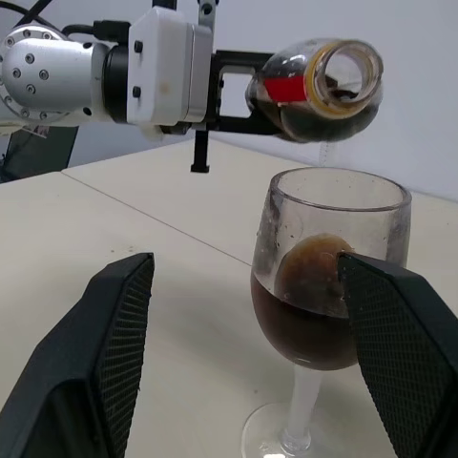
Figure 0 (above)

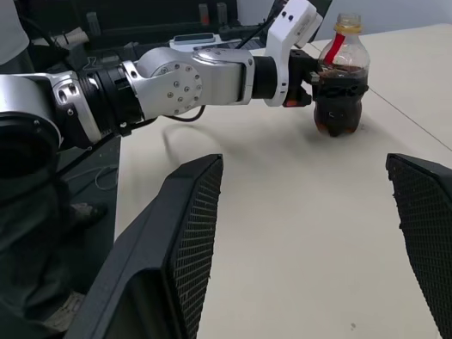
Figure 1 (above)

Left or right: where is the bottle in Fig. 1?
right
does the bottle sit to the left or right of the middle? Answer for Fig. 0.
right
